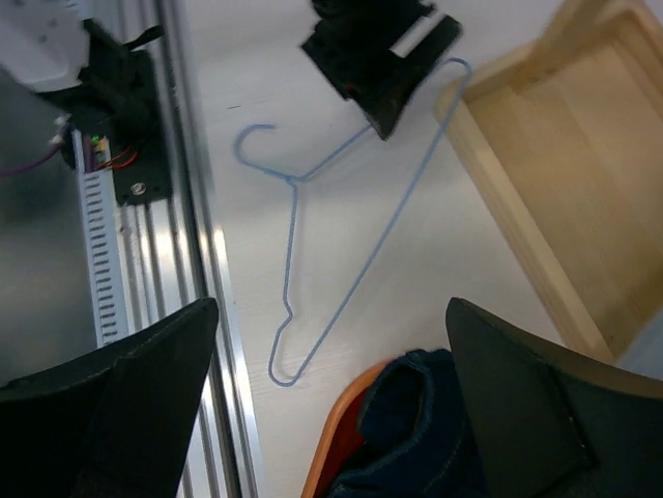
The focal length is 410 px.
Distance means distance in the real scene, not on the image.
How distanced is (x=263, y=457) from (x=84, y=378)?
418 millimetres

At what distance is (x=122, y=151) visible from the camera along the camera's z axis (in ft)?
1.624

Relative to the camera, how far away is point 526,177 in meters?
0.457

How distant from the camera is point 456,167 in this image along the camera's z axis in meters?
0.471

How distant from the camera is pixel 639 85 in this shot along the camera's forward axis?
1.504 ft

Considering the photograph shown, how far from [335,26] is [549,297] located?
329mm

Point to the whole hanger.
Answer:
(293, 228)

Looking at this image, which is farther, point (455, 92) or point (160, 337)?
point (455, 92)

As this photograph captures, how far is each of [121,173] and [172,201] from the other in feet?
0.237

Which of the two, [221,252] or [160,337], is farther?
[221,252]

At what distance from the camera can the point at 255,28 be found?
0.517m

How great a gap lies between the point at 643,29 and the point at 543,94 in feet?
0.362

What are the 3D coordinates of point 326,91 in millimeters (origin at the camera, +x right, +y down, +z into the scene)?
(-11, -198, 497)

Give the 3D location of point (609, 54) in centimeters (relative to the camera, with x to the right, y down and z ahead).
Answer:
(31.9, -23.1, 46.7)

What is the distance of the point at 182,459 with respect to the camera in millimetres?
117

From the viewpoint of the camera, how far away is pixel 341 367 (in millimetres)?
449

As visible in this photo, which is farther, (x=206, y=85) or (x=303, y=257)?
(x=206, y=85)

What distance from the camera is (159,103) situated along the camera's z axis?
512mm
